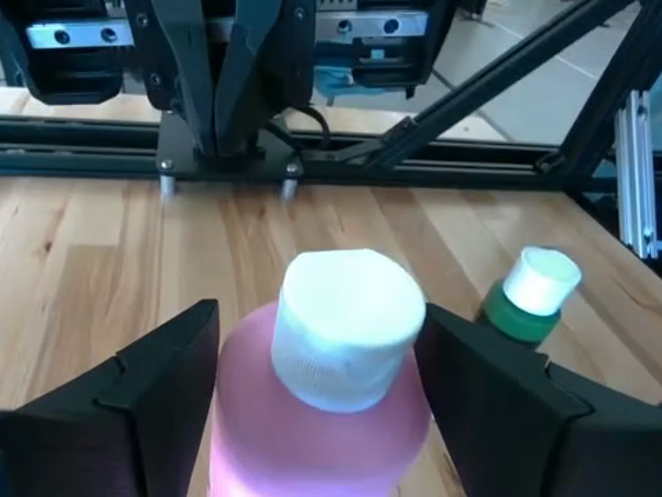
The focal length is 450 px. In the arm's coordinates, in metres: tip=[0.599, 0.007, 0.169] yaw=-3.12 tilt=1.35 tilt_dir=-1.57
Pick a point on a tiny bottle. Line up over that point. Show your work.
Tiny bottle: at (526, 297)
Spot straight below the gripper: (319, 330)
Error right in the picture ≈ 0.111 m
Error up in the picture ≈ 0.083 m
Picture right, in the arm's axes = (cos(yaw), sin(yaw)) = (cos(-3.12), sin(-3.12)) = (-1.000, -0.022)
Picture up, in the arm's axes = (-sin(yaw), cos(yaw)) = (0.022, -1.000)
Move = error right * picture right + error up * picture up = 0.111 * (-1.000, -0.022) + 0.083 * (0.022, -1.000) = (-0.109, -0.085) m
Goal = tip + move = (0.599, 0.007) + (-0.109, -0.085) = (0.490, -0.078) m
Length of the move = sqrt((-0.109)^2 + (-0.085)^2) = 0.138 m
Lined up before moving (within 0.02 m)? 0.138 >= 0.02, so no
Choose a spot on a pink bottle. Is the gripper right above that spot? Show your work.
Pink bottle: at (323, 407)
Spot straight below the gripper: (319, 330)
Error right in the picture ≈ -0.002 m
Error up in the picture ≈ -0.025 m
Picture right, in the arm's axes = (cos(yaw), sin(yaw)) = (cos(-3.12), sin(-3.12)) = (-1.000, -0.022)
Picture up, in the arm's axes = (-sin(yaw), cos(yaw)) = (0.022, -1.000)
Move = error right * picture right + error up * picture up = -0.002 * (-1.000, -0.022) + (-0.025) * (0.022, -1.000) = (0.001, 0.025) m
Goal = tip + move = (0.599, 0.007) + (0.001, 0.025) = (0.600, 0.032) m
Length of the move = sqrt(0.001^2 + 0.025^2) = 0.025 m
Lined up (within 0.02 m)? 0.025 >= 0.02, so no
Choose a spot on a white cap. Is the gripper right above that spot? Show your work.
White cap: at (350, 315)
Spot straight below the gripper: (319, 330)
Error right in the picture ≈ 0.001 m
Error up in the picture ≈ -0.021 m (as if seen from straight overhead; perspective puts the point's pixel above the landing spot)
Picture right, in the arm's axes = (cos(yaw), sin(yaw)) = (cos(-3.12), sin(-3.12)) = (-1.000, -0.022)
Picture up, in the arm's axes = (-sin(yaw), cos(yaw)) = (0.022, -1.000)
Move = error right * picture right + error up * picture up = 0.001 * (-1.000, -0.022) + (-0.021) * (0.022, -1.000) = (-0.001, 0.021) m
Goal = tip + move = (0.599, 0.007) + (-0.001, 0.021) = (0.598, 0.028) m
Length of the move = sqrt((-0.001)^2 + 0.021^2) = 0.021 m
Lined up (within 0.02 m)? 0.021 >= 0.02, so no
